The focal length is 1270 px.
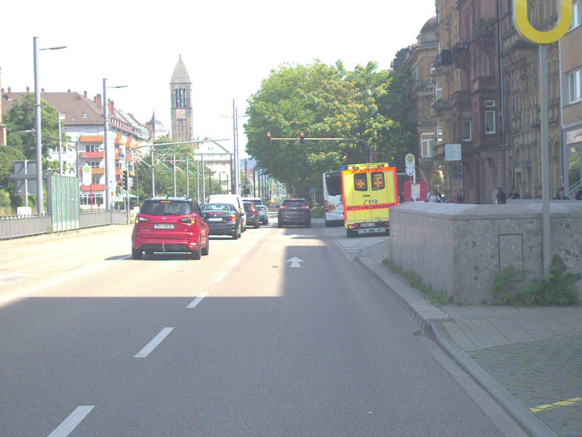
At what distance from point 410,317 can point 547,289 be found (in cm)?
184

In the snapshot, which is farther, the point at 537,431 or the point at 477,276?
the point at 477,276

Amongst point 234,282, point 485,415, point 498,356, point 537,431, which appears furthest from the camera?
point 234,282

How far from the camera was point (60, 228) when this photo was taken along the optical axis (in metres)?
57.1

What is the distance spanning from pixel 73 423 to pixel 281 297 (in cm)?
1157

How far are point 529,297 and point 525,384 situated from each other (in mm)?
6519

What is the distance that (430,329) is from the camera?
15.0 metres

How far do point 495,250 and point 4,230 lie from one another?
33.0 metres

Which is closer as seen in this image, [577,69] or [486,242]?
[486,242]

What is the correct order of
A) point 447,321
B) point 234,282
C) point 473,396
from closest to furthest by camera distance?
1. point 473,396
2. point 447,321
3. point 234,282

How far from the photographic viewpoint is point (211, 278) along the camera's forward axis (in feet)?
81.9

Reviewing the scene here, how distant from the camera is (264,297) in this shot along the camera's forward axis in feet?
66.6

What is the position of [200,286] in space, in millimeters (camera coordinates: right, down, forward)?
(-1611, 1200, 22715)

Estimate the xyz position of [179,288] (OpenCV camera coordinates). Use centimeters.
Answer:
(-193, 120, 2195)

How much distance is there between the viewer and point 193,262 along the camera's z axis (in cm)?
3099

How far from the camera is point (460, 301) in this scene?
17166mm

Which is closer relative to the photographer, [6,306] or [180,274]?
[6,306]

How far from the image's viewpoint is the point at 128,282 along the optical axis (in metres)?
23.8

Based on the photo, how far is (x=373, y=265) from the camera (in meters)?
29.5

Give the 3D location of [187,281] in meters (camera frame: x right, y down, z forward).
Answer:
(-1.95, 1.18, 23.97)

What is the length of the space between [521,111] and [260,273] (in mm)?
54188

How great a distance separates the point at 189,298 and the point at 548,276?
19.7 ft

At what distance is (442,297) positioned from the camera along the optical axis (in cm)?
1812
